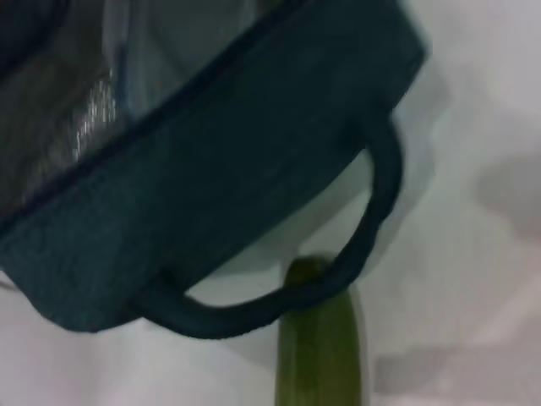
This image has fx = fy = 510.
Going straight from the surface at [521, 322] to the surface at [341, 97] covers 17.7 centimeters.
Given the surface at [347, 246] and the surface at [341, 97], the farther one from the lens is the surface at [347, 246].
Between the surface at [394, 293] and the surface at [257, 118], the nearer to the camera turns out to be the surface at [257, 118].
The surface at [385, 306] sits 29.7 centimeters from the camera.
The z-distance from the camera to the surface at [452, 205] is 30.0 centimeters.
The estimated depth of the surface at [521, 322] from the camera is 27.9 centimeters.
